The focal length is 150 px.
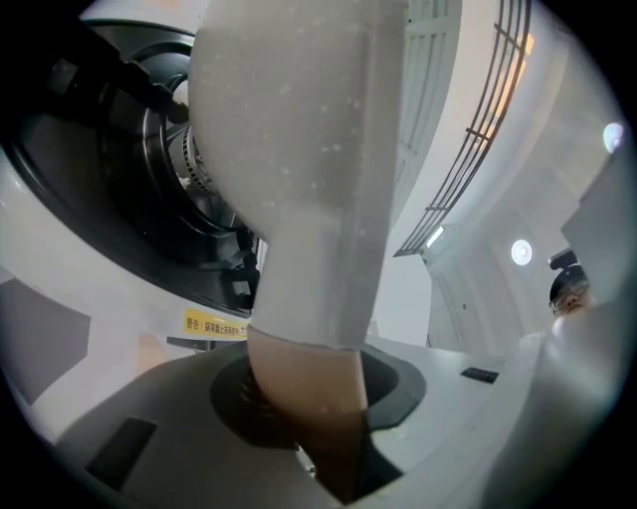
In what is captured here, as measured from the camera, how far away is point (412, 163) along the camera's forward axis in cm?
177.6

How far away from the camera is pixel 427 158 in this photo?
1.453 meters

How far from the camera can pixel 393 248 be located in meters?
3.272

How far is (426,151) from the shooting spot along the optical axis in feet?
4.633

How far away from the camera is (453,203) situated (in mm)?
2292

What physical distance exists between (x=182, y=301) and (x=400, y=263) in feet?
13.377

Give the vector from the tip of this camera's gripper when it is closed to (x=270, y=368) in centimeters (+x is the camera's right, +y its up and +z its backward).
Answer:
(-3.0, 0.2, 5.4)

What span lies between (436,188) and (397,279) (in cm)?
213.2

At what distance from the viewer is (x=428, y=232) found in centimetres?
307.4

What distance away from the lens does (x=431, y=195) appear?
6.456 ft

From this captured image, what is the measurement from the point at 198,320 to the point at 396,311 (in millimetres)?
3412

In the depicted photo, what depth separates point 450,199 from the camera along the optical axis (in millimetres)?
2216

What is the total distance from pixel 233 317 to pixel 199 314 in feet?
0.125

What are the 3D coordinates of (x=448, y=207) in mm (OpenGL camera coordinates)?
(2593, 955, -2385)

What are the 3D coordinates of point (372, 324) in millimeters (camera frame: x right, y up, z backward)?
(1044, -1353, -2661)

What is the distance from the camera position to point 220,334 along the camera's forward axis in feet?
0.301

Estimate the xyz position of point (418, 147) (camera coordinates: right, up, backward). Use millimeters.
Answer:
(1355, 1462, -1562)

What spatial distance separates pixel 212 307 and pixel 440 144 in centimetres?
237.3
